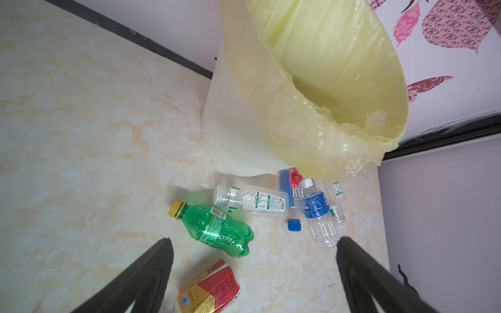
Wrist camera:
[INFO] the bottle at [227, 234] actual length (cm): 15.5
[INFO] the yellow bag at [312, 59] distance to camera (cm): 36.2
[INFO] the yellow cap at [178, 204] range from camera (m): 0.312
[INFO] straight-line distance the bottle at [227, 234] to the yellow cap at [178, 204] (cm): 10.0
